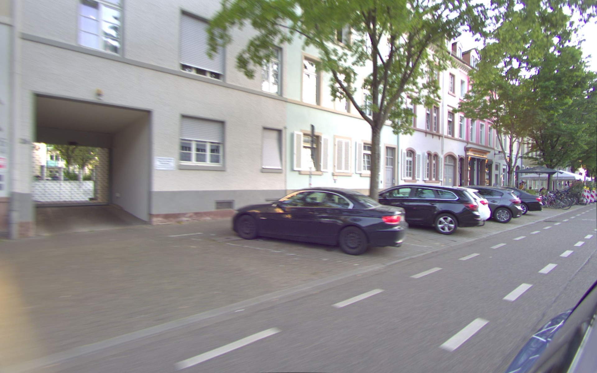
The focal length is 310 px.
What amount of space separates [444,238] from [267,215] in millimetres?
5064

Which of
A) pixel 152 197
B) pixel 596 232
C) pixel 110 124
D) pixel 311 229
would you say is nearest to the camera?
pixel 311 229

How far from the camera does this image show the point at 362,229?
656cm

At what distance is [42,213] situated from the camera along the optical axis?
10.9m

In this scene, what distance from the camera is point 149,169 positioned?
9563mm

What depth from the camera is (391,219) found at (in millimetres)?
6365

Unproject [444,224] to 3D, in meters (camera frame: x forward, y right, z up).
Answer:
(9.74, 4.74, -1.26)

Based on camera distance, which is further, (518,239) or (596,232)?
(596,232)

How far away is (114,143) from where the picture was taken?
14.1 m

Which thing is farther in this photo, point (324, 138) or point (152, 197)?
point (324, 138)

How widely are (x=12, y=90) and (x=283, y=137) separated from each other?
326 inches

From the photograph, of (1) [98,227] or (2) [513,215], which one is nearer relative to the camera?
(1) [98,227]

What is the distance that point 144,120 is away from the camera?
1035 centimetres

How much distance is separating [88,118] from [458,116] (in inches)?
957

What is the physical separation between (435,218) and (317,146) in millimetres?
6182

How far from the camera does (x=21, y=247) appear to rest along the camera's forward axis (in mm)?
6366

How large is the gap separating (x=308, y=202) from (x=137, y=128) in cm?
691

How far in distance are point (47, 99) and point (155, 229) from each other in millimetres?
4634

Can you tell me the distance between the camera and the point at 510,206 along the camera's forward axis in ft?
42.9

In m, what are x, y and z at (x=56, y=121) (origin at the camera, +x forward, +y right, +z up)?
(11.89, -9.19, 2.29)

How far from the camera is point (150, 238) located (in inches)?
298

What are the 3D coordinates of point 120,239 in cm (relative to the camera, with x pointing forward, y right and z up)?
(739, -417, -130)

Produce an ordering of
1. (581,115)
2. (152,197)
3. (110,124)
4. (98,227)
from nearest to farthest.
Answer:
(98,227) → (152,197) → (110,124) → (581,115)
